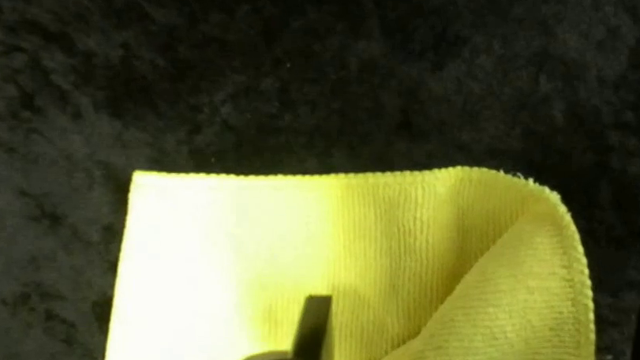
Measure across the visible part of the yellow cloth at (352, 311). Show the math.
Actual size ≈ 14.0 cm
Edges: (111, 319), (591, 305)
Size in the image = √((591 − 111)² + (319 − 305)²) = 480 px
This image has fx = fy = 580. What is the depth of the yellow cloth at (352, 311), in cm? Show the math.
Distance from the camera = focal length × actual size / size in the image = 580 × 14.0 / 480 = 16.9 cm
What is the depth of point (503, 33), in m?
0.175
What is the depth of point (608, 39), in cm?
17.5
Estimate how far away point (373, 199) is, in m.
0.174
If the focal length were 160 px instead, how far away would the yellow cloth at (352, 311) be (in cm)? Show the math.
Distance from the camera = focal length × actual size / size in the image = 160 × 14.0 / 480 = 4.7 cm
